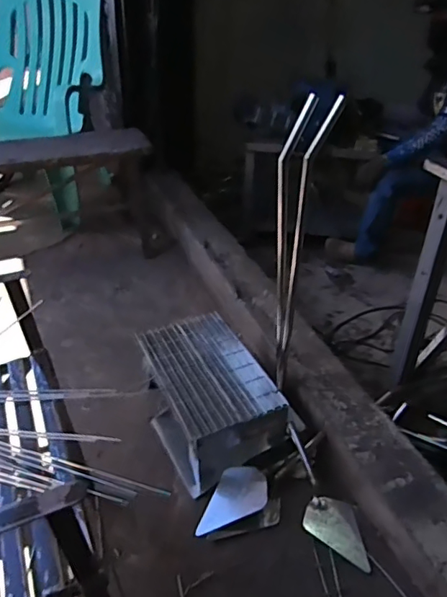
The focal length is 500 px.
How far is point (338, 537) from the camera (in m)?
1.056
